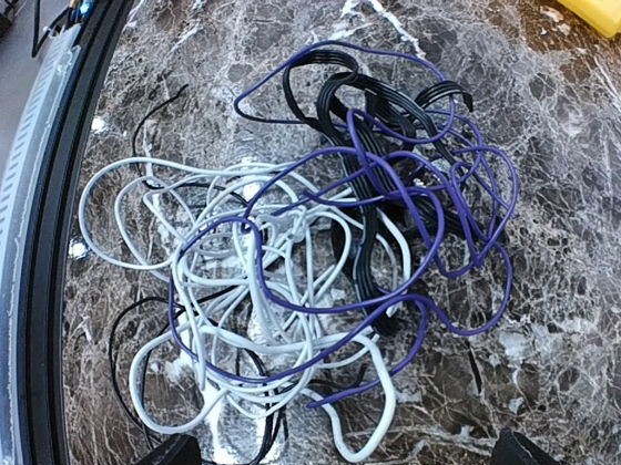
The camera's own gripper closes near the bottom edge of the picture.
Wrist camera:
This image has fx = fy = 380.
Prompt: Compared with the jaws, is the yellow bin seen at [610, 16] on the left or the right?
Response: right

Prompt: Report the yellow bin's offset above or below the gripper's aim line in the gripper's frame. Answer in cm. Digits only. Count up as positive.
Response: 15

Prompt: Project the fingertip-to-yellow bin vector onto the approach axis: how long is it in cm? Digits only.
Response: 11

